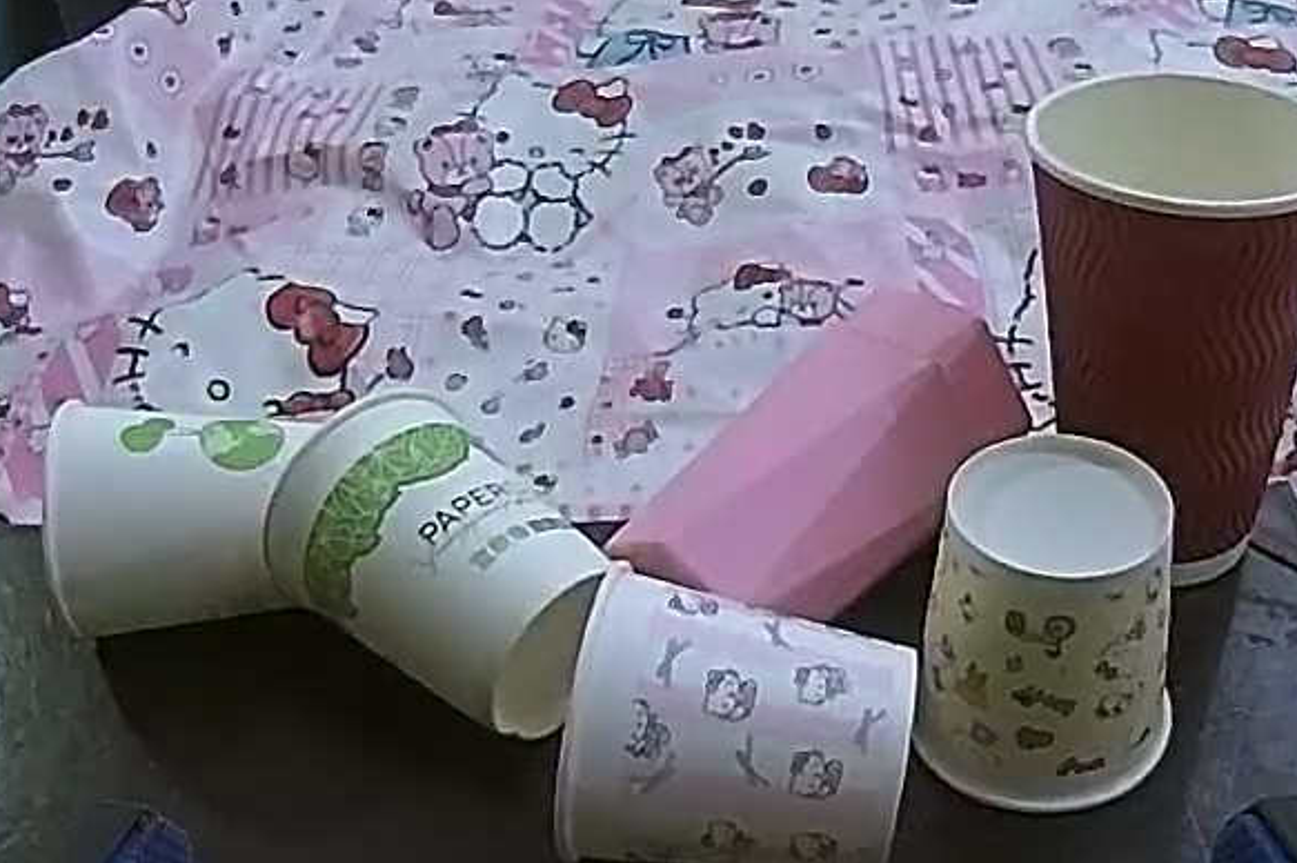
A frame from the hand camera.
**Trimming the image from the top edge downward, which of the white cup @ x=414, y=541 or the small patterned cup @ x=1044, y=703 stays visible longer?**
The small patterned cup

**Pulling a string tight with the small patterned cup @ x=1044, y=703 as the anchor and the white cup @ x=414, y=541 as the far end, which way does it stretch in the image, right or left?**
Left

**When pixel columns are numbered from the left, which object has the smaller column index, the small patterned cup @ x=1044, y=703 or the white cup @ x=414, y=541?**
The white cup

